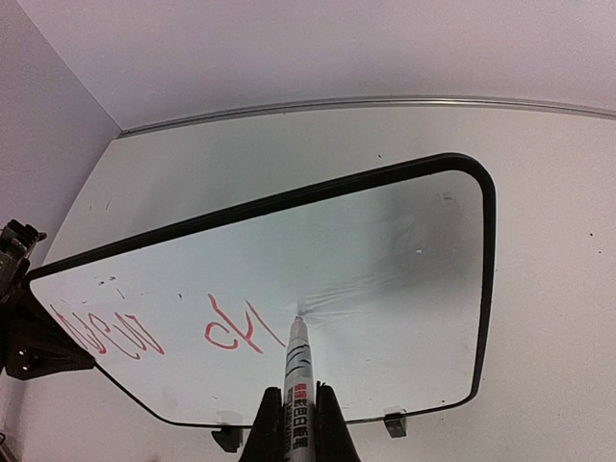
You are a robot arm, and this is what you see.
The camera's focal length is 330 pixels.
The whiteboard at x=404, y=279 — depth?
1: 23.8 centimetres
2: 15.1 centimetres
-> 2
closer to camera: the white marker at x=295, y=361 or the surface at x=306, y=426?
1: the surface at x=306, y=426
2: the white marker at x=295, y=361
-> 1
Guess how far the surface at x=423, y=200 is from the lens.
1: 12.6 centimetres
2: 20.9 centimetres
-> 1
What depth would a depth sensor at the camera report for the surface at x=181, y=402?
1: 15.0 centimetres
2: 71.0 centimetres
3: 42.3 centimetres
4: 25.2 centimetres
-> 4
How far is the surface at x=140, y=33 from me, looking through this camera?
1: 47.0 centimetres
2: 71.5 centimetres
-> 1
